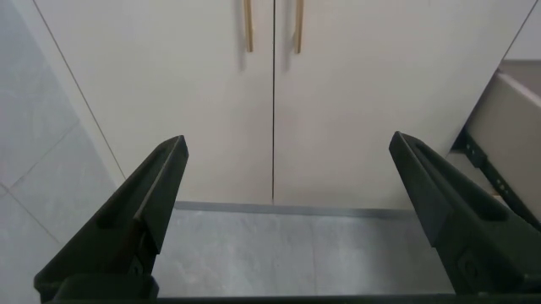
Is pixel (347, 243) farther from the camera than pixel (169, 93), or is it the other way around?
pixel (347, 243)
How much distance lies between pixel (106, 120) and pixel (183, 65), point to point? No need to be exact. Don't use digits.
nine inches
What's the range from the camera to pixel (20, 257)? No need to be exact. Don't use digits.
eighteen inches
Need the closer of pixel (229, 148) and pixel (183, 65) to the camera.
pixel (183, 65)
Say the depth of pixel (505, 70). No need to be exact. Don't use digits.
nineteen inches
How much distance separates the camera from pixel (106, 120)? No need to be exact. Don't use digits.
twenty-three inches
